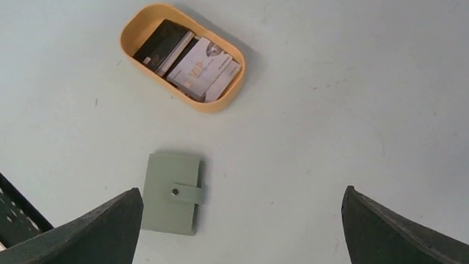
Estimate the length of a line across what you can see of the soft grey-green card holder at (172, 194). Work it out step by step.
True size ≈ 10.4 cm
Edges: (169, 231), (178, 155)
Size in the image = √((178 − 169)² + (231 − 155)²) = 77 px
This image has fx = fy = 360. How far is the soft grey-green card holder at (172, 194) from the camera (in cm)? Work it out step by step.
Distance = focal length × true size / size in the image = 360 × 10.4 / 77 = 48.6 cm
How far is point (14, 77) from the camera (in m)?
0.554
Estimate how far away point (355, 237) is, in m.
0.132
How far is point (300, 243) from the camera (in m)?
0.473
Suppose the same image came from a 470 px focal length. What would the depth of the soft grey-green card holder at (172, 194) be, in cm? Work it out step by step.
Distance = focal length × true size / size in the image = 470 × 10.4 / 77 = 63.5 cm
